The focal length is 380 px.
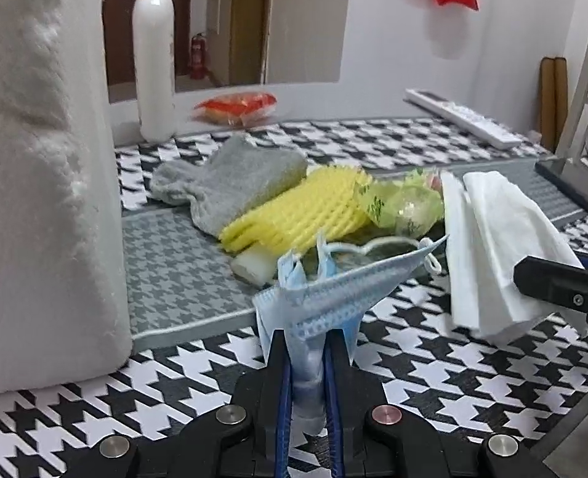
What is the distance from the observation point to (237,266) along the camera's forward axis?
20.1cm

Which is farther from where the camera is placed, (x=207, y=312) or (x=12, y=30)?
(x=207, y=312)

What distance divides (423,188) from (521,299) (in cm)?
9.0

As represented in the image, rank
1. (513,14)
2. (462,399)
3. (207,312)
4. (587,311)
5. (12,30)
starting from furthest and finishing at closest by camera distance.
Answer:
1. (513,14)
2. (207,312)
3. (462,399)
4. (587,311)
5. (12,30)

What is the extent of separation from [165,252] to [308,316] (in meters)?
0.131

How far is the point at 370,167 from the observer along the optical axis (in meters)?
0.325

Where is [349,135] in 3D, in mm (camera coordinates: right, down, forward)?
(57, -108, 382)

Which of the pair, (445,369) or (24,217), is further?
(445,369)

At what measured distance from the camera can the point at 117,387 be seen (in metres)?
0.143

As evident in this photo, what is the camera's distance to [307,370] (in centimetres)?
11.0

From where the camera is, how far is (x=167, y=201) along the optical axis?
25.2cm

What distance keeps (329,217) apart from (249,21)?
2720 mm

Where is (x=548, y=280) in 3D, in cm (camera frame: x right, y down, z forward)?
(11.3, 1.8, 14.1)

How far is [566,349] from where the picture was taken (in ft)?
0.557

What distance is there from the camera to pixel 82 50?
0.116m

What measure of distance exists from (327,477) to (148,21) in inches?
13.43

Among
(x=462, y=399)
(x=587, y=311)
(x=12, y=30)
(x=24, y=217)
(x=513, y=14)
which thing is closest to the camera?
(x=12, y=30)

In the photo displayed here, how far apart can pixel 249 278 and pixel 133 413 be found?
0.304 ft

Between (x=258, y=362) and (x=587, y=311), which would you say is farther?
(x=258, y=362)

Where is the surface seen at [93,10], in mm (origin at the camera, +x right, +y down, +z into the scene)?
(-99, -111, 141)

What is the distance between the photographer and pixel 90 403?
13.4 cm

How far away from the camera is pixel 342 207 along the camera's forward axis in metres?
0.221

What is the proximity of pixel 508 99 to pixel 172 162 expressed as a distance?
2076mm
